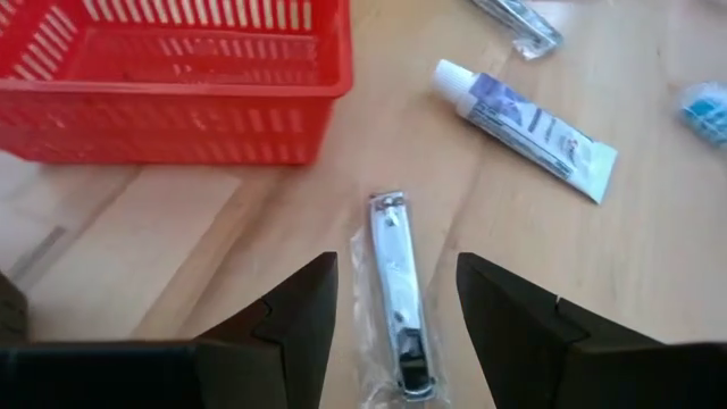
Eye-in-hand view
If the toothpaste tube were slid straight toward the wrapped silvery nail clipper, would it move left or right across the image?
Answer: Left
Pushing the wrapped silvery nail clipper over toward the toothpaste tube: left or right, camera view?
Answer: Right
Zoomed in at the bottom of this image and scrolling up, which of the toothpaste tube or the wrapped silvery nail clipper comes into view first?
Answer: The wrapped silvery nail clipper
